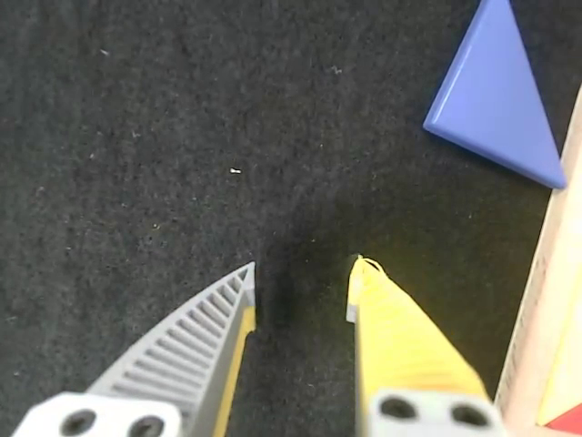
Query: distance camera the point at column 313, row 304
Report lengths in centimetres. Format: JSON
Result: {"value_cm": 13.8}
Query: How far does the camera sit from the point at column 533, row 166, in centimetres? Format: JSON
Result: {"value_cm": 13.0}
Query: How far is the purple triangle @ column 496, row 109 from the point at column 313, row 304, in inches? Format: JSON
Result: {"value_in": 3.3}
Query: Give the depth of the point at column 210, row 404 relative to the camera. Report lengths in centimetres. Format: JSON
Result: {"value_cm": 8.1}
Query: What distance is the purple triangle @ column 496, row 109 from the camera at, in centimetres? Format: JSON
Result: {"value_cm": 12.8}
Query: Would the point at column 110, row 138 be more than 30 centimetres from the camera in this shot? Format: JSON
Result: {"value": false}
